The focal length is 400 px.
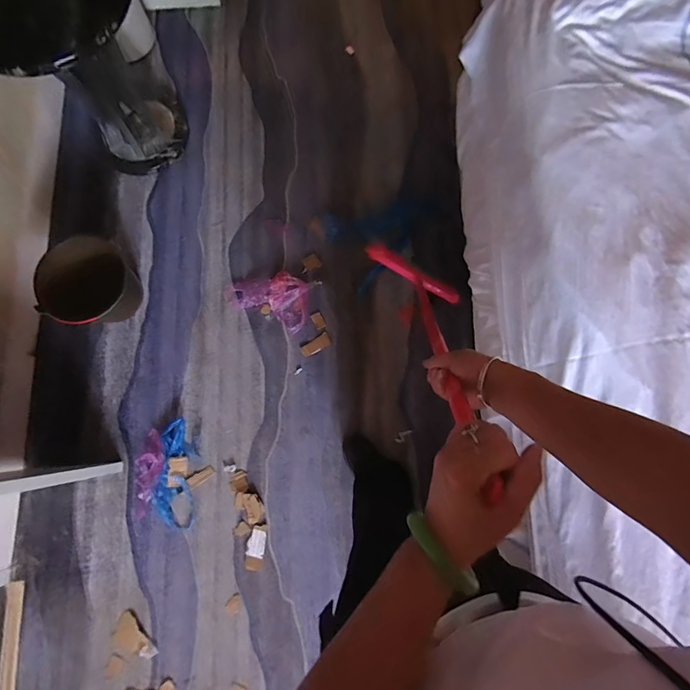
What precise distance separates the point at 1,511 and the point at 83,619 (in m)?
0.379

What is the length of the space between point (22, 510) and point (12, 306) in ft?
1.988

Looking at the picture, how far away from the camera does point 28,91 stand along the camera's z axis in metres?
1.261

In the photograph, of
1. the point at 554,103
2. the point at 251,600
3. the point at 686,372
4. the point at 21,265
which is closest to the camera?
the point at 686,372

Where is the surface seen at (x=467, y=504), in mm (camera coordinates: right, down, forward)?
(95, 124, 309)

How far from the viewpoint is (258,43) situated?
1449 mm

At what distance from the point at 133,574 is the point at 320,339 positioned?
0.883 metres

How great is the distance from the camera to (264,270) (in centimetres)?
134.2

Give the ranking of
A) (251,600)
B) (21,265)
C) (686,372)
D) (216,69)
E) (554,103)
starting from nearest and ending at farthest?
(686,372)
(554,103)
(251,600)
(21,265)
(216,69)

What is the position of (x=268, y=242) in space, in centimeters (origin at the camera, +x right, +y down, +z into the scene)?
(-26.2, -35.1, 136.7)

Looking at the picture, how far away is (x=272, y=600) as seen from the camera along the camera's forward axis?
1.145m

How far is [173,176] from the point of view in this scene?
1.369m

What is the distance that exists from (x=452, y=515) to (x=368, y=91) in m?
1.527

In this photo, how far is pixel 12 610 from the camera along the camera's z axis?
1152 mm

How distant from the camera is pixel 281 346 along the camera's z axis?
4.228 feet

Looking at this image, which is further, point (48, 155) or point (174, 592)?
point (48, 155)

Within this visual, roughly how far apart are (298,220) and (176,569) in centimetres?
115.1

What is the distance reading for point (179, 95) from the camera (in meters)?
1.443

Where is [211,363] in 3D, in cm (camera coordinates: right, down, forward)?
(-42.8, 5.9, 127.6)

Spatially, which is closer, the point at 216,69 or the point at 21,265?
the point at 21,265

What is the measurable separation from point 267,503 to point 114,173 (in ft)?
4.024

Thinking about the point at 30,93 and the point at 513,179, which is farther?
the point at 30,93

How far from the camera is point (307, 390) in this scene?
4.152 ft
